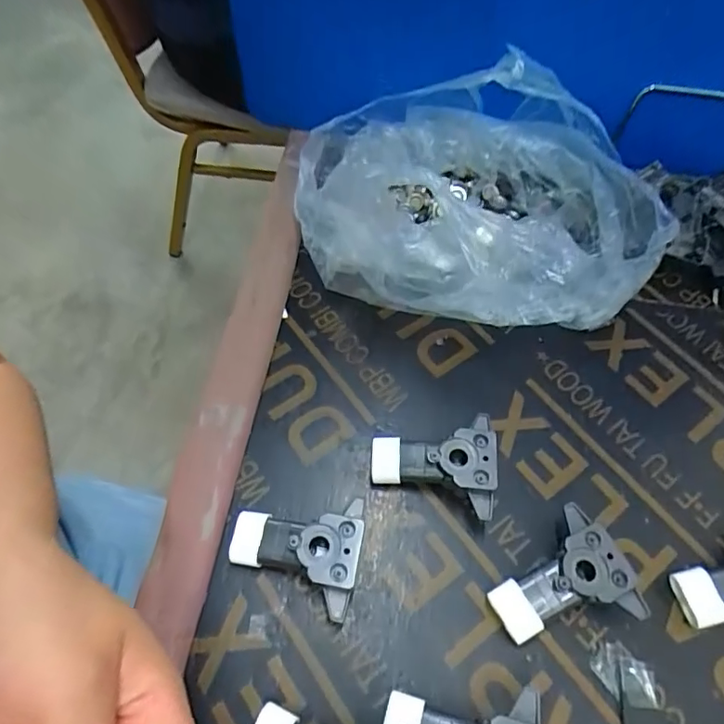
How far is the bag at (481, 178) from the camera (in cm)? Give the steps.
Edge pixels: (298, 220), (678, 222)
Physical span ≈ 25.0 cm
Span in the image = √((678 - 298)² + (222 - 220)²) = 380 px
Focal length ≈ 530 px
Depth = focal length × physical span / span in the image = 530 × 25.0 / 380 = 34.9 cm
